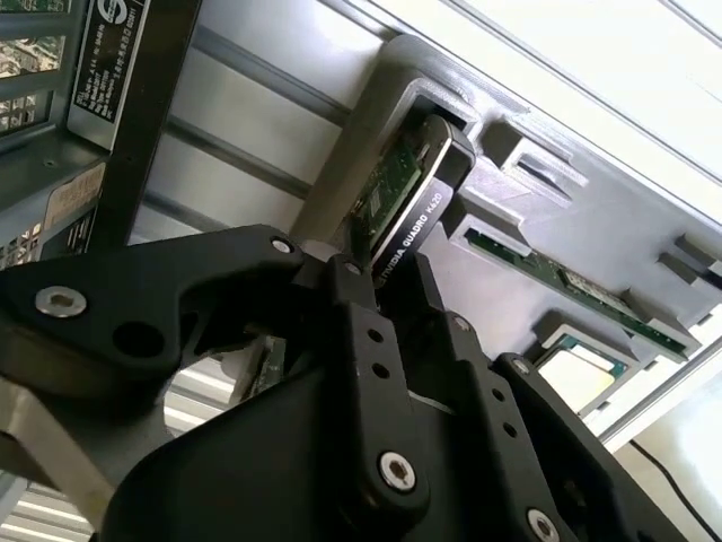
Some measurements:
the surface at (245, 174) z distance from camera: 20.8 centimetres
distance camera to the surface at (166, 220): 22.0 centimetres
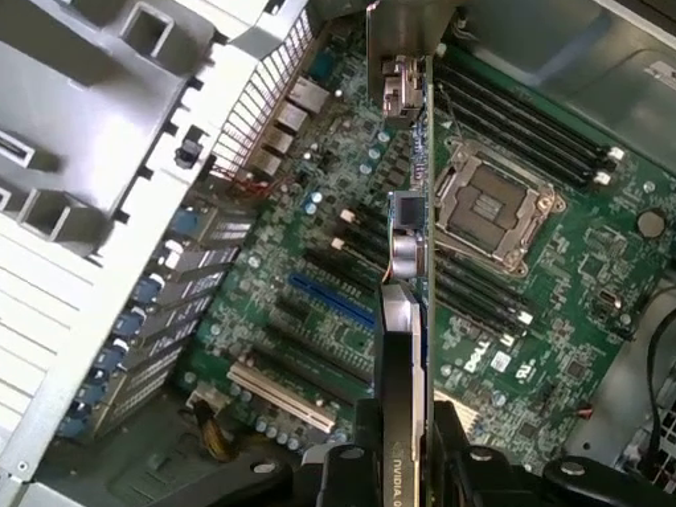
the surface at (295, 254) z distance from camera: 38.9 centimetres
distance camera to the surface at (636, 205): 37.6 centimetres
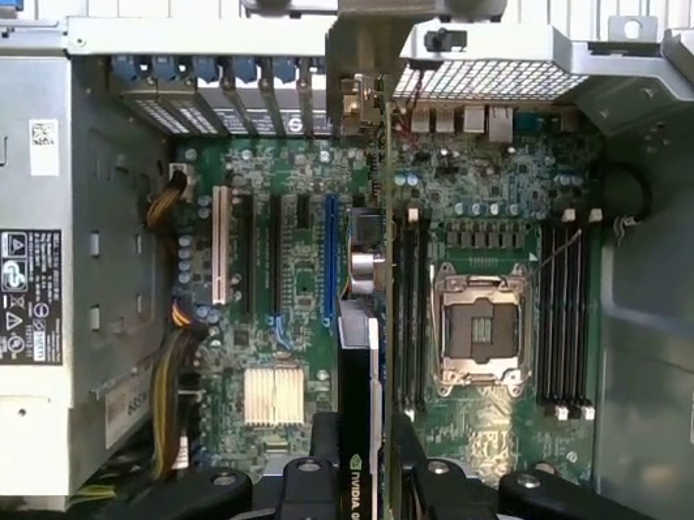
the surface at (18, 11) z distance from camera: 23.6 centimetres
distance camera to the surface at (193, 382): 37.9 centimetres
